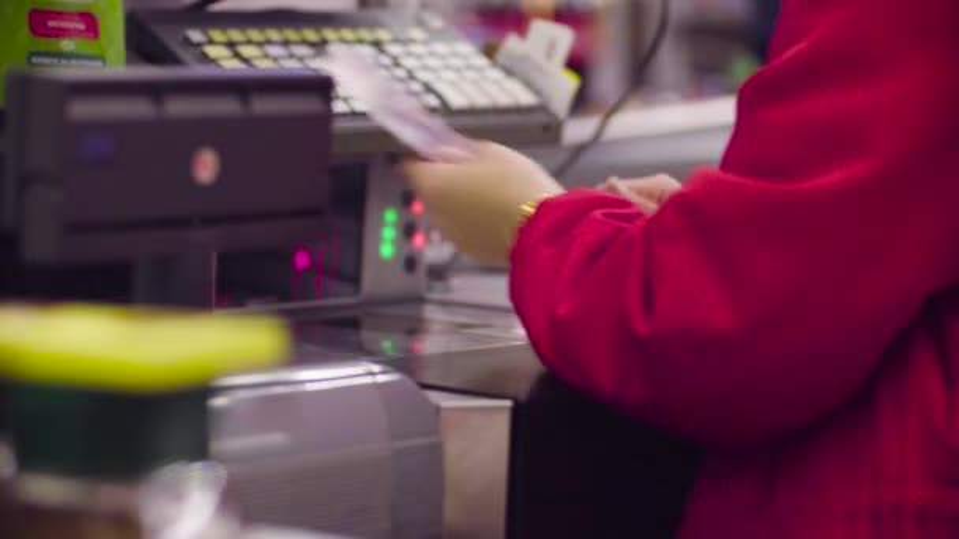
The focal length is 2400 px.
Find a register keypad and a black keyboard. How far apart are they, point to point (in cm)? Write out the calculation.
Register keypad: pixel (385, 49), depth ≈ 177.0 cm
Black keyboard: pixel (374, 38), depth ≈ 177.8 cm
Gap across the image ≈ 1.2 cm
Depth gap = 177.8 − 177.0 = 0.8 cm
Distance = √(gap across the image² + depth gap²) = √(1.2² + 0.8²) = 1.4 cm
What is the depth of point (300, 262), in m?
1.734
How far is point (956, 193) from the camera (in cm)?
137.9
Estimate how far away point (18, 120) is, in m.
1.119
